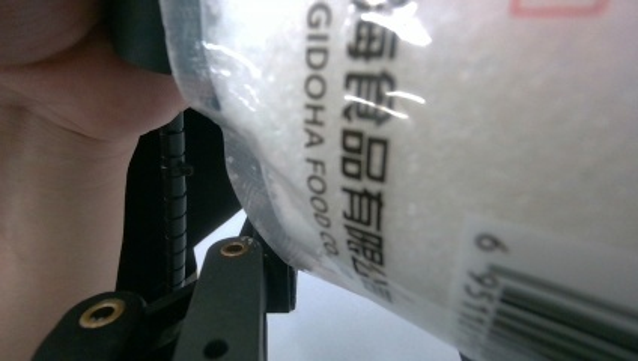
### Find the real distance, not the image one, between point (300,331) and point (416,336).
Approx. 10 cm

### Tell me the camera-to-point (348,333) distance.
Approx. 25 cm

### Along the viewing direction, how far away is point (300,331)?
Approx. 27 cm

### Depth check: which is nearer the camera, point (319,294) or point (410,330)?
Point (410,330)

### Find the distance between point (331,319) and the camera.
Approx. 26 cm

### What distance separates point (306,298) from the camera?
Approx. 29 cm

